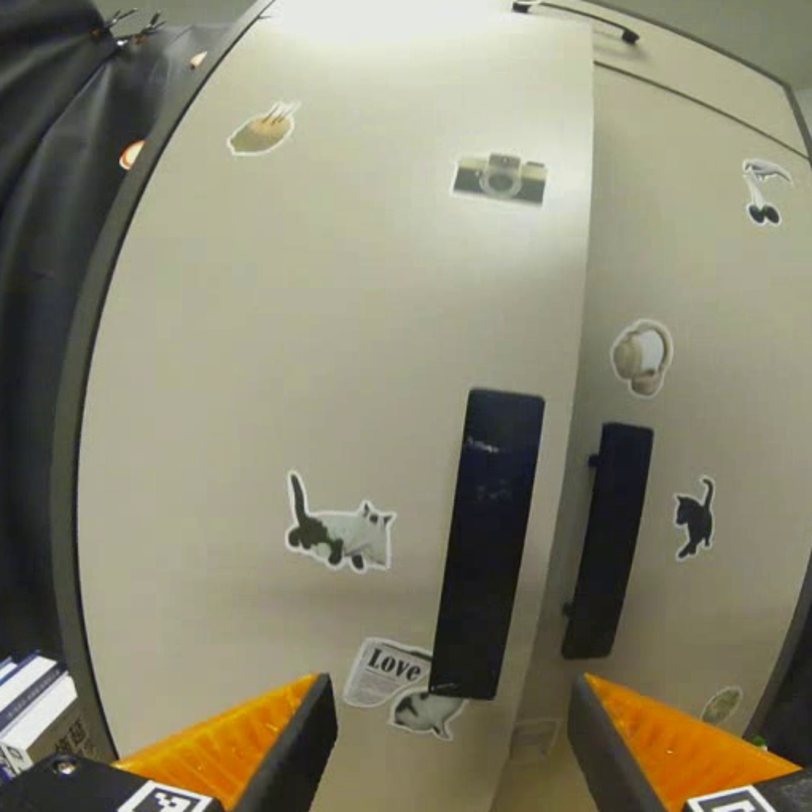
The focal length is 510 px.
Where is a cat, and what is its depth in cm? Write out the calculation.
Position in the image: (339, 529)
Edge pixels: (290, 512), (392, 553)
Size in the image = sqrt((392 - 290)^2 + (553 - 512)^2) = 110 px
Real size ≈ 4.4 cm
Distance from the camera = focal length * real size / size in the image = 510 * 4.4 / 110 = 20.4 cm
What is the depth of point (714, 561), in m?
0.267
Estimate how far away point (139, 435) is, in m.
0.180
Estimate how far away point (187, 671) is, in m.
0.189
